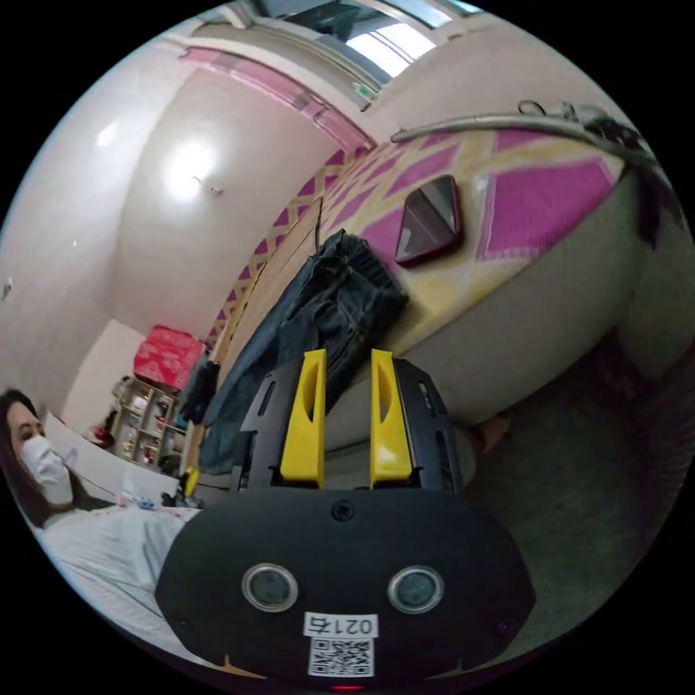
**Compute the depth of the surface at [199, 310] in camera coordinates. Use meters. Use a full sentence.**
The distance between the camera and the surface at [199, 310] comes out to 2.73 m.

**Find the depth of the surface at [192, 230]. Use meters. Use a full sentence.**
From where the picture was taken, the surface at [192, 230] is about 1.82 m away.

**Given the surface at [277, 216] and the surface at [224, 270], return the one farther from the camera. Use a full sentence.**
Depth comparison of the surface at [277, 216] and the surface at [224, 270]: the farther is the surface at [224, 270].

